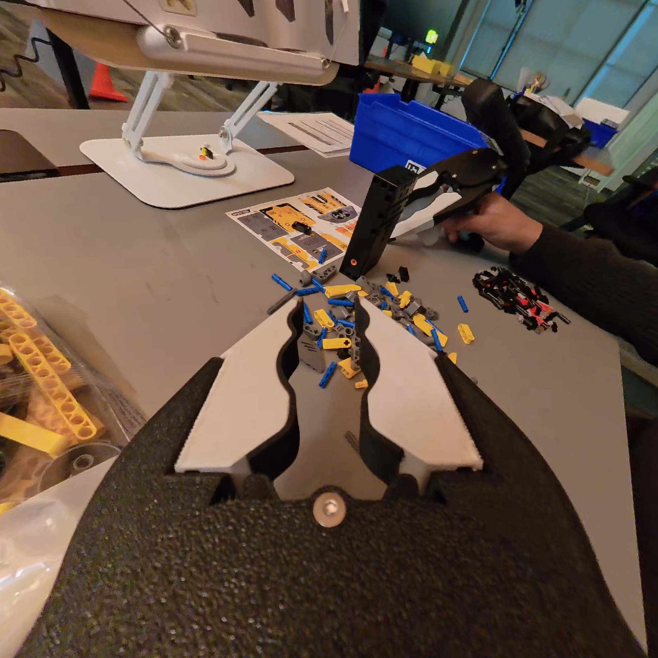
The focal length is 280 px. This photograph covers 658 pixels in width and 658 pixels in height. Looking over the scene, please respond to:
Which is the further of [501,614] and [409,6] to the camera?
[409,6]

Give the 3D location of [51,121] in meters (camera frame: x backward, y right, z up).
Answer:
(-0.361, -0.349, 0.262)

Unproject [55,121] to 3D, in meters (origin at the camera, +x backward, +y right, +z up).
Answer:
(-0.363, -0.347, 0.264)

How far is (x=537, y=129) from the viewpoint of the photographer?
1.314 m

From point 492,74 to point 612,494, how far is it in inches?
263.89

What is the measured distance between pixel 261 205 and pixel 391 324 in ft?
1.040

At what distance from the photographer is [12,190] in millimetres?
264

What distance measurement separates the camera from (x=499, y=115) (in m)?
0.294

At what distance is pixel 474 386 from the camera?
0.084m

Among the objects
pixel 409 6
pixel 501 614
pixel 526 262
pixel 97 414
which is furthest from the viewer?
pixel 409 6

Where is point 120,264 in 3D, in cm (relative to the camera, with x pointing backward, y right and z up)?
(-24.0, -17.5, 5.5)

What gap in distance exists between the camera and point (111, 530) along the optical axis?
5.3cm

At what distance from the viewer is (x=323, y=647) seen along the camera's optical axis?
0.038 metres

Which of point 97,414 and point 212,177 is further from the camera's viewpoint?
point 212,177

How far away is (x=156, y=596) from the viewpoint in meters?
0.042

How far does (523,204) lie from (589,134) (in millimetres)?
2146

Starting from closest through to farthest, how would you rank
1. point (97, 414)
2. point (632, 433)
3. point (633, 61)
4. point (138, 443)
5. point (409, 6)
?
1. point (138, 443)
2. point (97, 414)
3. point (632, 433)
4. point (409, 6)
5. point (633, 61)

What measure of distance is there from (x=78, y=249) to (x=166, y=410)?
0.248 metres

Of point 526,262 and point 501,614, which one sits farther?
point 526,262

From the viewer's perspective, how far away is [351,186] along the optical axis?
1.578 feet

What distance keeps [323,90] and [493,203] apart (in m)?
2.016

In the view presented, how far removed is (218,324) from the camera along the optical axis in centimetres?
22.6

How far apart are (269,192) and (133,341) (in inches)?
11.03
